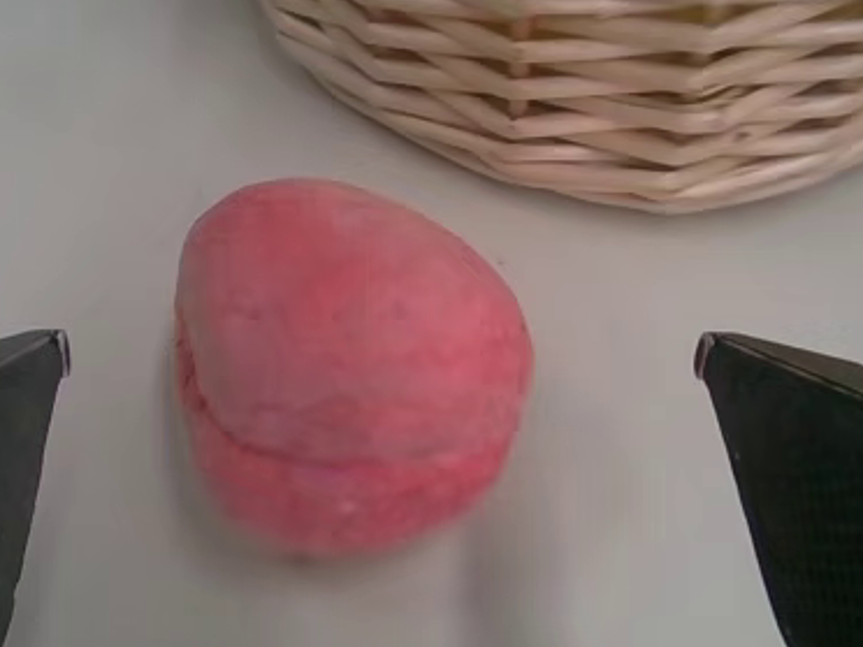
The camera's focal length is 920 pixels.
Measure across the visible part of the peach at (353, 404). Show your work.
Actual size ≈ 5.8 cm
Edges: (353, 188), (353, 555)
Apparent size = 555 − 188 = 367 px
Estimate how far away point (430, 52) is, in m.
0.200
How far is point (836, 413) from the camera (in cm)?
7.6
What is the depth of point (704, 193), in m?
0.198
